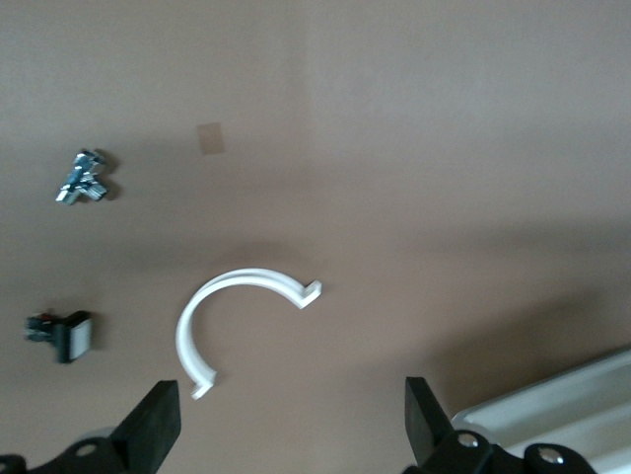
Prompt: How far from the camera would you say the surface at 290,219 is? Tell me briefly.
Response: About 41.4 centimeters from the camera.

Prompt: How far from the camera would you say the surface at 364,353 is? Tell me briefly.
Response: About 47.2 centimeters from the camera.

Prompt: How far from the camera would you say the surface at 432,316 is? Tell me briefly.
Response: About 46.2 centimeters from the camera.

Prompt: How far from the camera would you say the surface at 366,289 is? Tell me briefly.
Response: About 44.5 centimeters from the camera.

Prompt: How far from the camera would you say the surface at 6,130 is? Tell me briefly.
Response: About 36.8 centimeters from the camera.

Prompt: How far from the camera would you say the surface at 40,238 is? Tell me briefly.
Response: About 40.3 centimeters from the camera.

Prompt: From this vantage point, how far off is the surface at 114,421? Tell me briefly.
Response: About 48.0 centimeters from the camera.

